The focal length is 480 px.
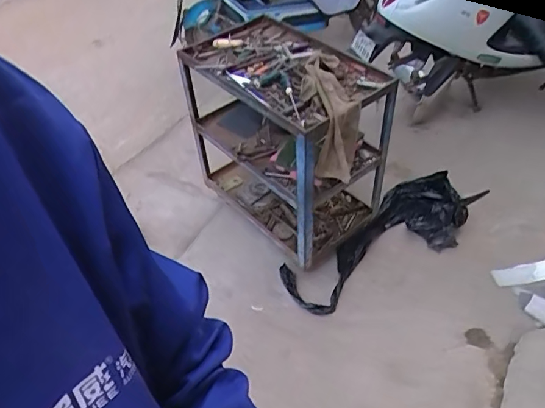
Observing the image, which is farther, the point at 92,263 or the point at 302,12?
the point at 302,12

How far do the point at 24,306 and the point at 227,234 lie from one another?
6.212 feet

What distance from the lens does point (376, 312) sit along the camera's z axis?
1.72 metres

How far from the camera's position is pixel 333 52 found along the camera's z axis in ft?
5.09

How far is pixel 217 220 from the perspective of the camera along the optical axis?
219.0 centimetres

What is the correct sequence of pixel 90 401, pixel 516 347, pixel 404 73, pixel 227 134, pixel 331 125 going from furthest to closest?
1. pixel 404 73
2. pixel 227 134
3. pixel 516 347
4. pixel 331 125
5. pixel 90 401

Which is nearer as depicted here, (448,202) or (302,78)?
(302,78)

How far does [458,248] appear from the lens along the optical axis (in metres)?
1.88

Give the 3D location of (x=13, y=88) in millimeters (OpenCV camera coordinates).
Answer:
(-149, -66, 274)

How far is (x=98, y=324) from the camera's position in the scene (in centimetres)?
25.8

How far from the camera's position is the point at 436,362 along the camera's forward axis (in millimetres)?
1593

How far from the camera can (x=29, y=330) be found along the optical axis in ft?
0.75

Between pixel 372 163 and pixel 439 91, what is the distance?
0.86 meters

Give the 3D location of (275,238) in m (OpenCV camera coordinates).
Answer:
(0.013, 0.137, 1.893)

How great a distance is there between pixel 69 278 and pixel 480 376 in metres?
1.60

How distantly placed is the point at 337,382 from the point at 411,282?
481 mm

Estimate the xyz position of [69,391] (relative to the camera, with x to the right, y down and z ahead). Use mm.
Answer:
(-105, 97, 246)

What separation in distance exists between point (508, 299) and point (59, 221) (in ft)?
5.99

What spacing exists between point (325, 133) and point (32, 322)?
49.52 inches

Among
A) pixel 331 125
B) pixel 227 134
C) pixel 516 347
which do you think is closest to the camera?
pixel 331 125

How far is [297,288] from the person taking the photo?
5.910 ft

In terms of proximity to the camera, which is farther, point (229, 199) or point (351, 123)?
point (229, 199)

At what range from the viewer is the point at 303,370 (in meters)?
1.72
